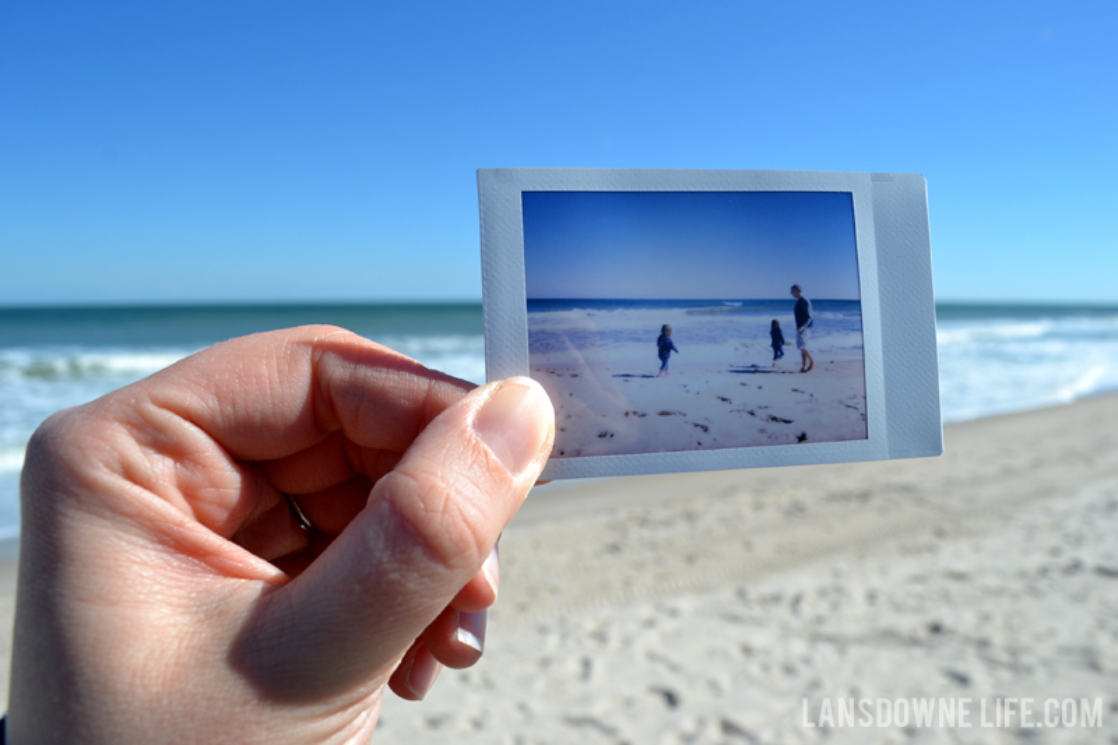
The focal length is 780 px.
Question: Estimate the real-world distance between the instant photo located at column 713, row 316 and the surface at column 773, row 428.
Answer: 1.0 inches.

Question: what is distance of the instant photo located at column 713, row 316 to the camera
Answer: 5.9 inches.

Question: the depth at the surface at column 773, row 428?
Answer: 5.9 inches.

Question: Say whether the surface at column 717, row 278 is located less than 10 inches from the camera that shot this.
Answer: Yep.

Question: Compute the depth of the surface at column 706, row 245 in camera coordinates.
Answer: 6.0 inches.

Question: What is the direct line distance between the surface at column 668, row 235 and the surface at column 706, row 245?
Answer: 0.3 inches.

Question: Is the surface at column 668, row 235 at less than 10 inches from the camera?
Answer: Yep.

